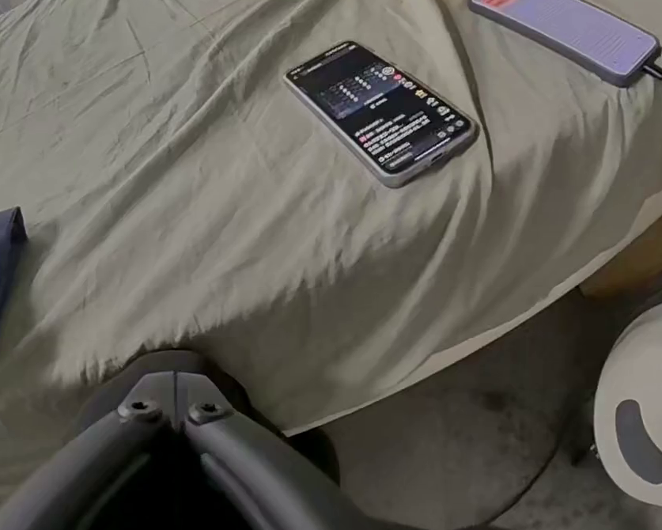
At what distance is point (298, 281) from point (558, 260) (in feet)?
0.63

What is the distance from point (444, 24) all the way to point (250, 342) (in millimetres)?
289

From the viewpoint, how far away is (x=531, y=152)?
0.26 meters

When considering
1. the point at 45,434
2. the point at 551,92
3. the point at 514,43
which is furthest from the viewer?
the point at 514,43

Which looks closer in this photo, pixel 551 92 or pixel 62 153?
pixel 551 92

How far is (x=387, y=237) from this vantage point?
25.5 cm

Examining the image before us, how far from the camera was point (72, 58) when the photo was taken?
48.4cm

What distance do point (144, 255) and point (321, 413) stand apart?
17.0 centimetres

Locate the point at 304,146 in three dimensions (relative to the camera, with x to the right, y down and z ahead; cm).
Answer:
(-1.6, -8.0, 30.0)

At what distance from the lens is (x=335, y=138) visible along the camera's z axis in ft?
0.98

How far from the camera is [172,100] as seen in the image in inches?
14.40

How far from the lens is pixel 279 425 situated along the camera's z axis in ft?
1.07

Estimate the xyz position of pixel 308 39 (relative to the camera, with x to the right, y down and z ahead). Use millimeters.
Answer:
(-12, -202, 377)

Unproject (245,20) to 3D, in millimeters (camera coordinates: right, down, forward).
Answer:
(-77, -253, 417)

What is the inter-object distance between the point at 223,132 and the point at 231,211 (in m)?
0.08

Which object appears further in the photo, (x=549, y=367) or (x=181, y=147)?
(x=549, y=367)

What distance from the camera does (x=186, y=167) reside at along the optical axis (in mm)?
312

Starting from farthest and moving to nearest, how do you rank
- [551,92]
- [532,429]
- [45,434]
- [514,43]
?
1. [532,429]
2. [514,43]
3. [551,92]
4. [45,434]

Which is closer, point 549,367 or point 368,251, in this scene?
point 368,251

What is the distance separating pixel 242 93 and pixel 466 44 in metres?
0.19

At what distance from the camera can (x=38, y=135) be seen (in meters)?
0.39

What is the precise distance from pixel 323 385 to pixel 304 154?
15.5 cm

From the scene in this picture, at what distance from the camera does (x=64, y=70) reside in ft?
1.53
